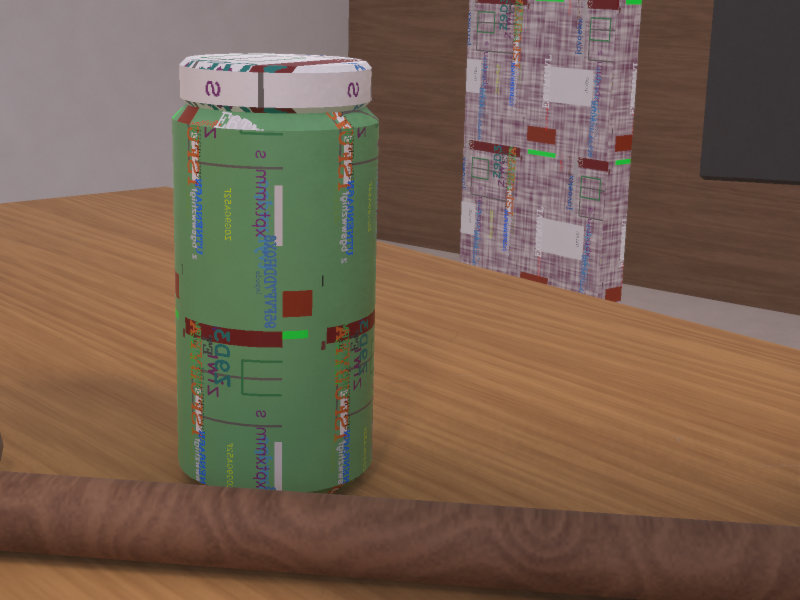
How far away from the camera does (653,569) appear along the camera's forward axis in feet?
1.220

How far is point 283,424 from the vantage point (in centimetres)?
43.6

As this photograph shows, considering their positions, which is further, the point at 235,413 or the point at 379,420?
the point at 379,420

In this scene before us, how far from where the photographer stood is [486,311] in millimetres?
712

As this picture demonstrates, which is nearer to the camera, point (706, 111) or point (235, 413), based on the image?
point (706, 111)

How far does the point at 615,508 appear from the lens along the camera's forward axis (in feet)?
1.484

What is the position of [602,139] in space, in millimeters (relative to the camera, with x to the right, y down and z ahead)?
(296, -235, 1885)

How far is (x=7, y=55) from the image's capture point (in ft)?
9.987

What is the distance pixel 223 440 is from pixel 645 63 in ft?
10.305

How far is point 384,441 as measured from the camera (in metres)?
0.511

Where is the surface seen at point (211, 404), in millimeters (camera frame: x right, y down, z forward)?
(-64, 36, 439)

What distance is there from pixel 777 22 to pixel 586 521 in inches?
6.55

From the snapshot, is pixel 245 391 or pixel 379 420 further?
pixel 379 420

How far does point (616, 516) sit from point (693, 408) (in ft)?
0.619

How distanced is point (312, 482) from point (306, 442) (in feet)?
0.050

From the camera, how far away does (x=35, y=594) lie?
380mm

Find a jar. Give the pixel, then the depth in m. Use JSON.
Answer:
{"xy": [275, 270], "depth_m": 0.422}

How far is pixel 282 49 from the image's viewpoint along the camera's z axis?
12.431 ft
